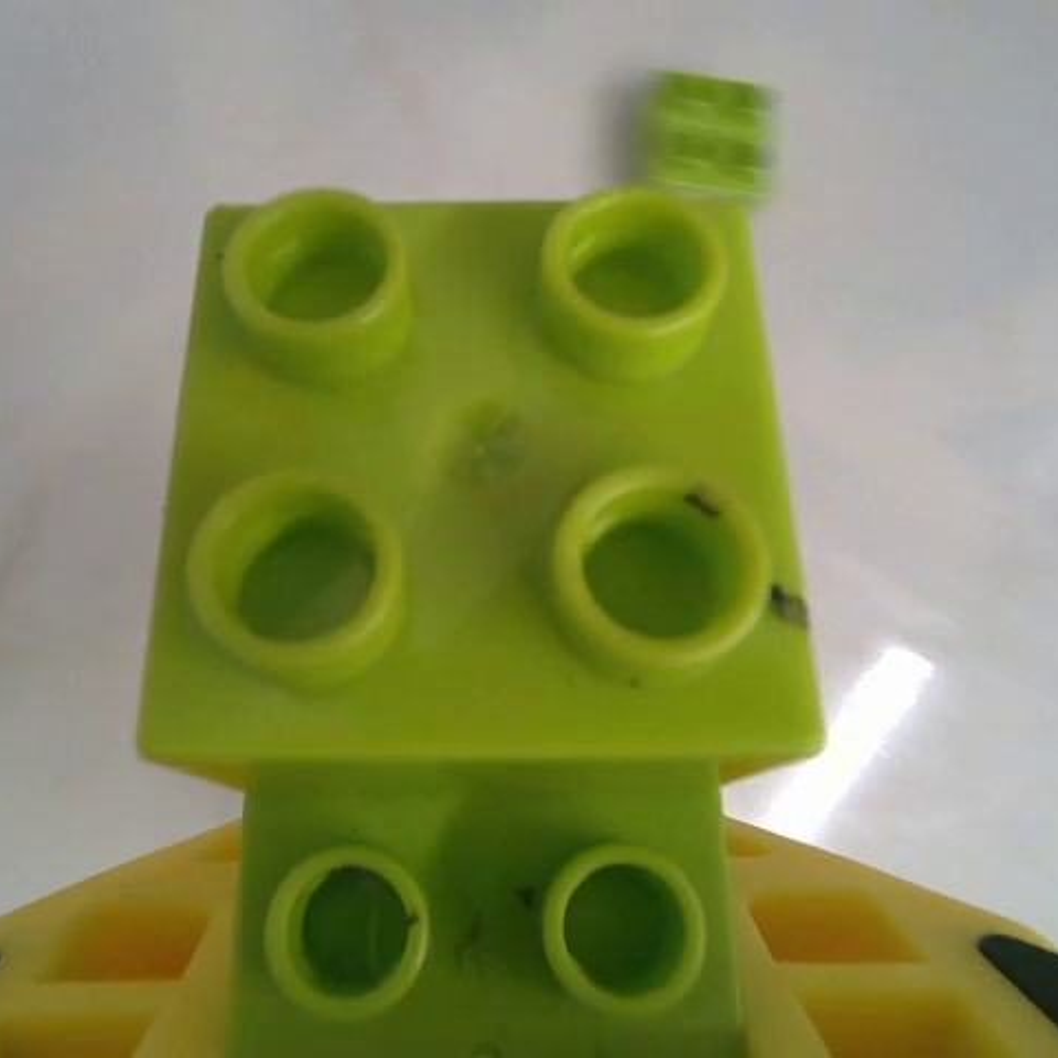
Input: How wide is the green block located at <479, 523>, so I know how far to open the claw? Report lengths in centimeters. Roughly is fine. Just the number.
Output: 4
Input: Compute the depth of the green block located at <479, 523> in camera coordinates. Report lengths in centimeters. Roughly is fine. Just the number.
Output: 5
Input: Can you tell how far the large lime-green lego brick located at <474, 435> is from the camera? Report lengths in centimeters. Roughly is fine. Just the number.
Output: 6
